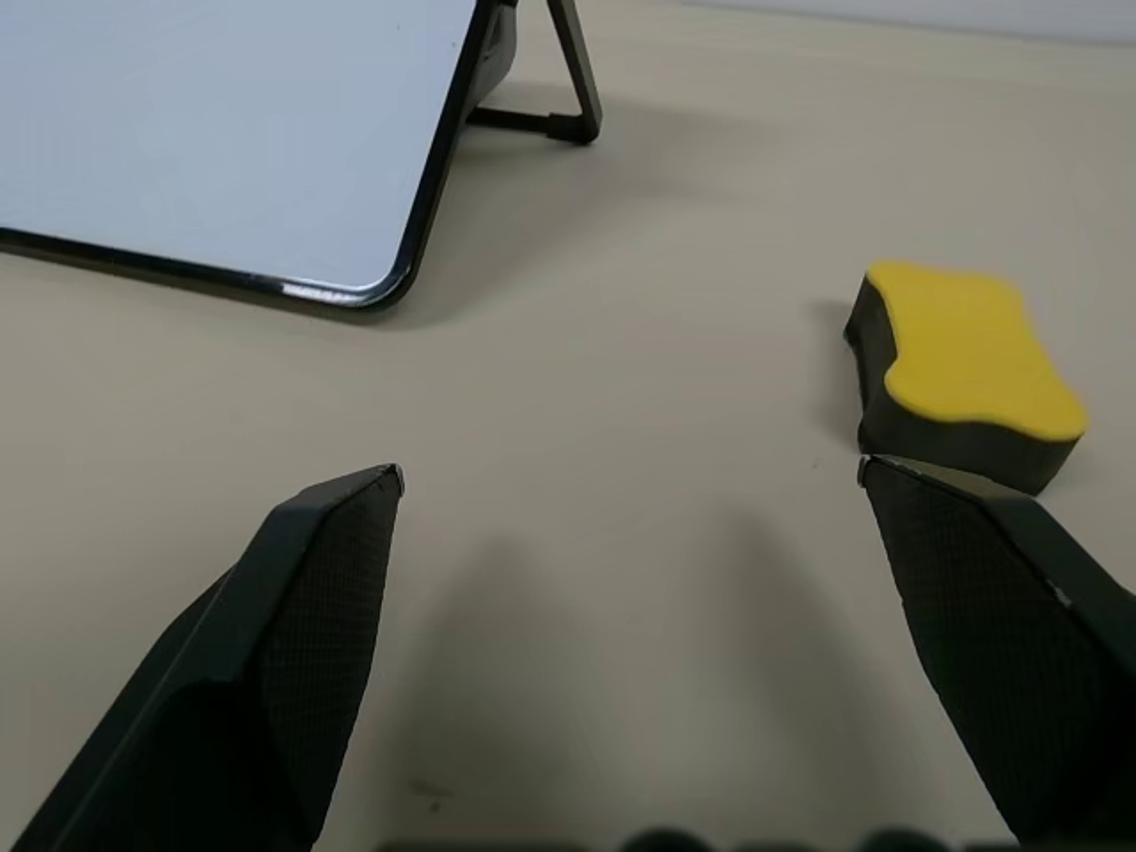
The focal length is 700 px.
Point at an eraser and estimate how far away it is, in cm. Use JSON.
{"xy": [966, 371], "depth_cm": 14.6}
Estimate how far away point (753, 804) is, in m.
0.100
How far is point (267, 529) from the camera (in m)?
0.073
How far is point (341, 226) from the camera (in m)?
0.176
